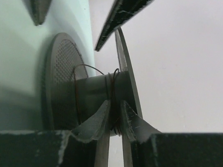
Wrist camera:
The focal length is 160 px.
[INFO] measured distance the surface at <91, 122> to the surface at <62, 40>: 13.7cm
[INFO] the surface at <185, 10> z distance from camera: 41.5cm
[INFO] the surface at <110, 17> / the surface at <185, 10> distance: 37.2cm
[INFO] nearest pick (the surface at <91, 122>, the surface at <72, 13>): The surface at <91, 122>
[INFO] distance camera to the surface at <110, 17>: 13.0cm
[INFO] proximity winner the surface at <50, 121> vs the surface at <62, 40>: The surface at <50, 121>
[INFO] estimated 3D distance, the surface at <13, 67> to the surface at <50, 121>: 5.5cm
